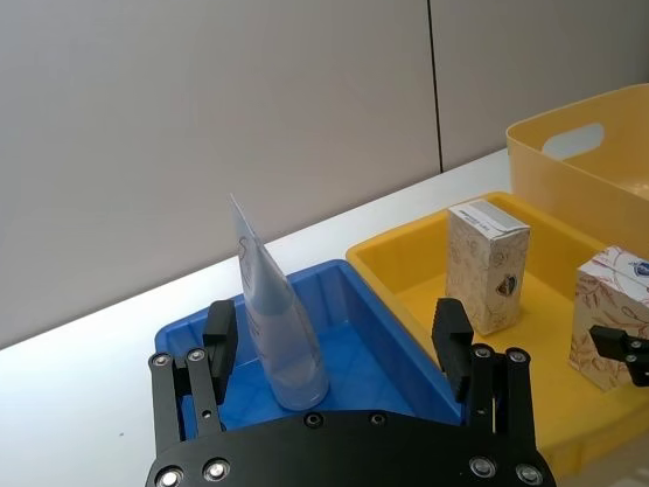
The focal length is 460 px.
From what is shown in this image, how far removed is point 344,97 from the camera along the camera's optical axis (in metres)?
0.560

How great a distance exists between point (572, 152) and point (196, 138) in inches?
21.02

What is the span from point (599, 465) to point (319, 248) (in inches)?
13.91

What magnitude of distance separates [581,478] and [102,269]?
48.7 centimetres

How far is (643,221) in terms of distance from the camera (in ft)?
1.092

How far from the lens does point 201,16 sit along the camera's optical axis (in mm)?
445

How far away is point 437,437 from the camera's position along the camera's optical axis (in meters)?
0.114

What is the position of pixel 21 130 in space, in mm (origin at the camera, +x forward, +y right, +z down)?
(416, -277, -103)

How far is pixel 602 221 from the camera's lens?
1.207ft

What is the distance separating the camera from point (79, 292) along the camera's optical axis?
510mm

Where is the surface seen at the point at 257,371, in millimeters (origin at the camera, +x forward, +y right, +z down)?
(409, -61, 116)

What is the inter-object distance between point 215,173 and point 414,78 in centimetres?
28.1

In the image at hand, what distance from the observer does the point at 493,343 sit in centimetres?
38.8

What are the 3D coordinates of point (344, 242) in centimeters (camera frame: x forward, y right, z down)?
(56.3, 2.5, -0.1)

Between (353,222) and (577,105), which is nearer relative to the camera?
(577,105)

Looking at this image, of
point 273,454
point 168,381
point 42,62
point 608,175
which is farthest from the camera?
point 608,175

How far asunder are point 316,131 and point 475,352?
17.65 inches

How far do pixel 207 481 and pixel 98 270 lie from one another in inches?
18.30

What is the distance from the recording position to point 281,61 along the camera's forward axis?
50.2 centimetres

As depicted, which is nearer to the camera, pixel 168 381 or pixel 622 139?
pixel 168 381

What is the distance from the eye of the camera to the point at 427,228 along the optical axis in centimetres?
44.4

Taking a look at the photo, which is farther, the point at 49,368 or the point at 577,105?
the point at 577,105

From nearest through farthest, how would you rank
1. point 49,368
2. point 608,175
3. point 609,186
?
point 609,186, point 49,368, point 608,175
